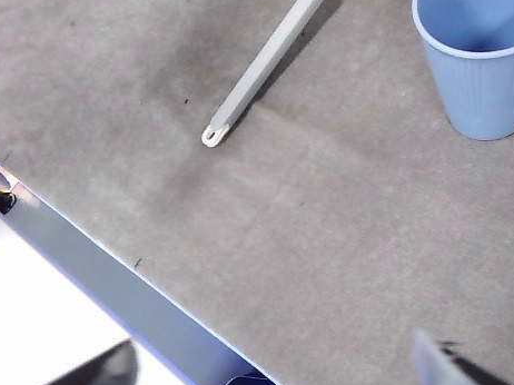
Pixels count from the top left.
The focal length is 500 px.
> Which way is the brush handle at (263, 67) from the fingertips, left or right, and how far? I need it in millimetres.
Left by 15 millimetres
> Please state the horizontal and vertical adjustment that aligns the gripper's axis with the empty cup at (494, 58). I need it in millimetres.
Right by 110 millimetres and up by 73 millimetres
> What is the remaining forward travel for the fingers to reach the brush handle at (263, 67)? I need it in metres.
0.346 metres
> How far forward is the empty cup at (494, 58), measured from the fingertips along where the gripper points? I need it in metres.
0.163 metres
